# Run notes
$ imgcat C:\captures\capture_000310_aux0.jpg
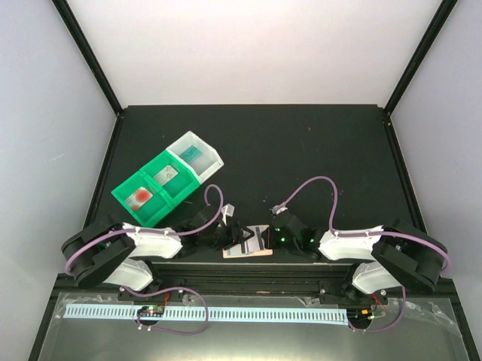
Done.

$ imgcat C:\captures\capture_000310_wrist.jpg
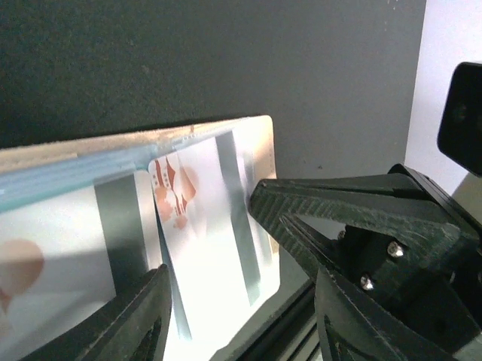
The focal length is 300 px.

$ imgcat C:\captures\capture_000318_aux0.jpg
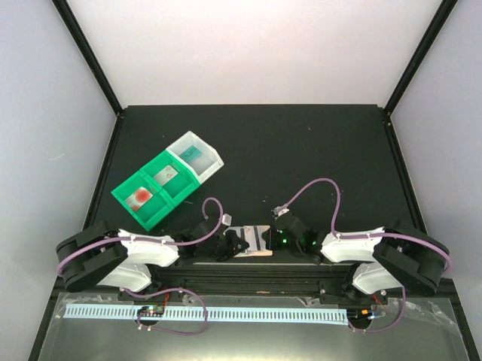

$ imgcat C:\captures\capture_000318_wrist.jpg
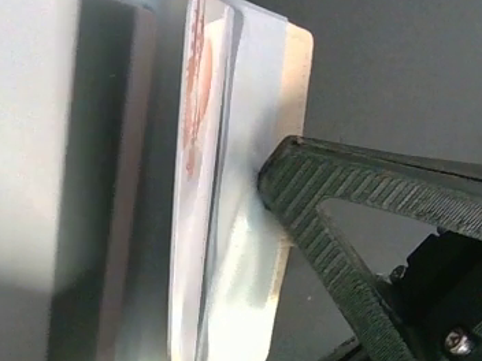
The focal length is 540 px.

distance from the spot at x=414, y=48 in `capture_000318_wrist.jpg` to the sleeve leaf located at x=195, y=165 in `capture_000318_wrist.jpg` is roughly 0.19 m
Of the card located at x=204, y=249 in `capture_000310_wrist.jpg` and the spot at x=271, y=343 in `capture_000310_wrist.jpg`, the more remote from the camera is the spot at x=271, y=343 in `capture_000310_wrist.jpg`.
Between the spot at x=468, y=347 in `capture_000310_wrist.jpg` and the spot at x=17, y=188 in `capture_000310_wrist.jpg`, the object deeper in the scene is the spot at x=468, y=347 in `capture_000310_wrist.jpg`.
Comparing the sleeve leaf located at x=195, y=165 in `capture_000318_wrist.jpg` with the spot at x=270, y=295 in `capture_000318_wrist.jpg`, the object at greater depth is the spot at x=270, y=295 in `capture_000318_wrist.jpg`.
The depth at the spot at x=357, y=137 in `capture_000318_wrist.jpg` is 0.23 m.
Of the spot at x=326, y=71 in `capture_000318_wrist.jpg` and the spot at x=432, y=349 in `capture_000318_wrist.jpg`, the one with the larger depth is the spot at x=326, y=71 in `capture_000318_wrist.jpg`.
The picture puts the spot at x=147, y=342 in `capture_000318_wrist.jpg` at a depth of 0.11 m.
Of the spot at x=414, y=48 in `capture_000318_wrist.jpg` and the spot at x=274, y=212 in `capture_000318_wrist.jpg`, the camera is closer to the spot at x=274, y=212 in `capture_000318_wrist.jpg`.
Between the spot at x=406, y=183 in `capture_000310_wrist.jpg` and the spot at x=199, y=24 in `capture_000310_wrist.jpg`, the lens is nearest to the spot at x=199, y=24 in `capture_000310_wrist.jpg`.
